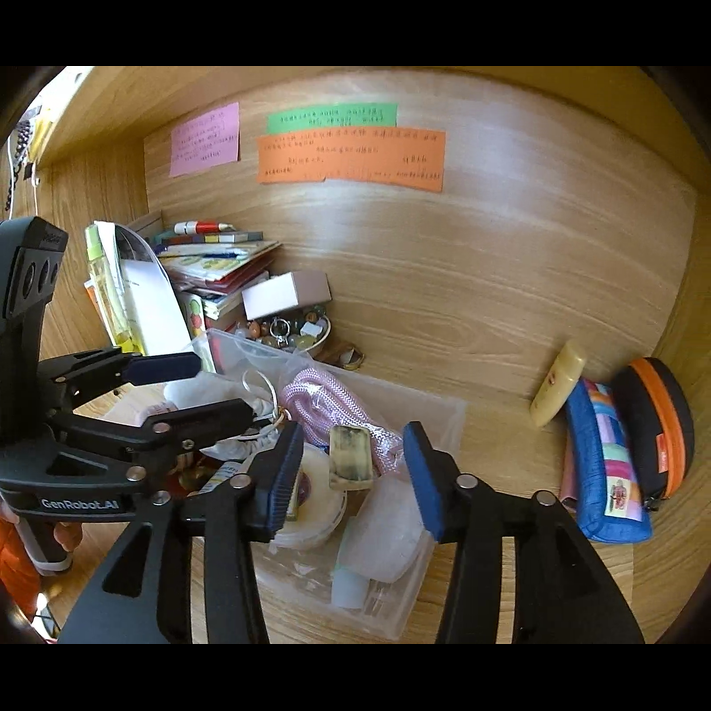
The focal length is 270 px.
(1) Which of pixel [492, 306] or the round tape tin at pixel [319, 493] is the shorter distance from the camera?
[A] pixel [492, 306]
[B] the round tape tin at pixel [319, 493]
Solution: B
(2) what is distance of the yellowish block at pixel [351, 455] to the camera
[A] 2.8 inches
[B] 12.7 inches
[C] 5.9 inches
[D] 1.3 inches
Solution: C
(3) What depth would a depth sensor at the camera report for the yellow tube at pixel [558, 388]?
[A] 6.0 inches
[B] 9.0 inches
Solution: B
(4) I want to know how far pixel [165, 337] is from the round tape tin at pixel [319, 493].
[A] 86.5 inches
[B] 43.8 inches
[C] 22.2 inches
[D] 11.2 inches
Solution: D
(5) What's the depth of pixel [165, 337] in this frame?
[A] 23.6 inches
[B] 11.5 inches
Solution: B
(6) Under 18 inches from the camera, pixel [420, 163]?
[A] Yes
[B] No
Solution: A
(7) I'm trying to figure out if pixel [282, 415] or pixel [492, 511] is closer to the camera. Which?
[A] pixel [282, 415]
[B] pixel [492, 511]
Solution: B
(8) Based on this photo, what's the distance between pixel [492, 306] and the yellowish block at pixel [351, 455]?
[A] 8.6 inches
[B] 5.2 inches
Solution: A
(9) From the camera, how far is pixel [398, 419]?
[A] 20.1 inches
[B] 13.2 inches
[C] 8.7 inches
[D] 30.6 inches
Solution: C
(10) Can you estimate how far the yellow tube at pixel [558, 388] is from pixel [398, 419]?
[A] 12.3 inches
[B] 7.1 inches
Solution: B
